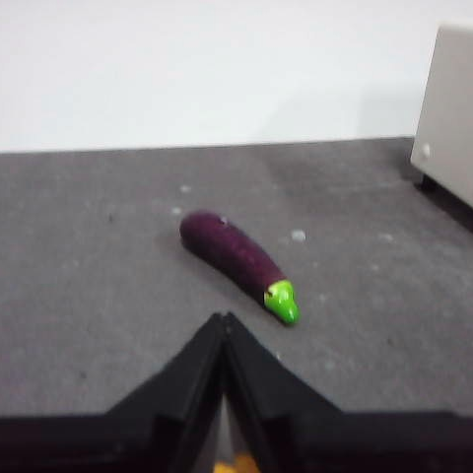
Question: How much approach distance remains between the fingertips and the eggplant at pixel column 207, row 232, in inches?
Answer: That'd be 11 in.

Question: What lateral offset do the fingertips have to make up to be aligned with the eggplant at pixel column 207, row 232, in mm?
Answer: From here, 15 mm left.

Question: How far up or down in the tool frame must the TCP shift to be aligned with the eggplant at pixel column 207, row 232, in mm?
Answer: Move 69 mm down.

